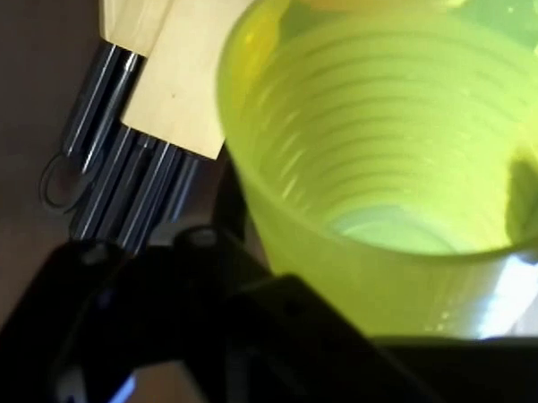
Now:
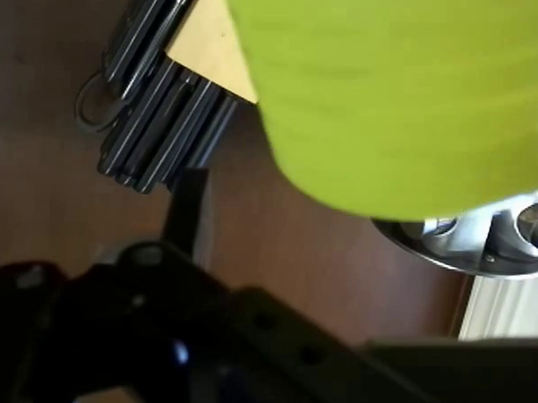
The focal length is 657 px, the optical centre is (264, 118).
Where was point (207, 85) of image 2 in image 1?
[165, 147]
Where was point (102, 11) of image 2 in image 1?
[57, 94]
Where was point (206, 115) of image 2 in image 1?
[170, 177]
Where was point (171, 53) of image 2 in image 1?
[125, 120]
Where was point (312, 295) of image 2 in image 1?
hidden
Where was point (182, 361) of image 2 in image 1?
on the gripper
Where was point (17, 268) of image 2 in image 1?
on the gripper
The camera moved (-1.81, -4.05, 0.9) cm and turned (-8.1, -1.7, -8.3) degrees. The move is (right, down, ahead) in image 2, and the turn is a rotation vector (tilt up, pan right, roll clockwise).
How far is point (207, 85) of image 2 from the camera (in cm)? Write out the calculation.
Match in image 1: (165, 147)
Lens distortion: small
Without the rotation = (165, 147) rotated by (8.1, 1.7, 8.3) degrees = (188, 41)
Parallax in y = 41 - 85 = -44 px
Pixels from centre = 41 - 118 = -77 px
Depth = (focal length · move down - pixels from centre · move ahead) / parallax = (657 · (-4.05) - (-77) · 0.9) / (-44) = (-2660.85 - (-69.3)) / (-44) = -2591.55 / (-44) = 58.9 cm
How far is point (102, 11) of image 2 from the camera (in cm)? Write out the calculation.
Match in image 1: (57, 94)
Lens distortion: small
Without the rotation = (57, 94) rotated by (8.1, 1.7, 8.3) degrees = (87, -28)
Parallax in y = -28 - 11 = -39 px
Pixels from centre = -28 - 118 = -146 px
Depth = (focal length · move down - pixels from centre · move ahead) / parallax = (657 · (-4.05) - (-146) · 0.9) / (-39) = (-2660.85 - (-131.4)) / (-39) = -2529.45 / (-39) = 64.9 cm
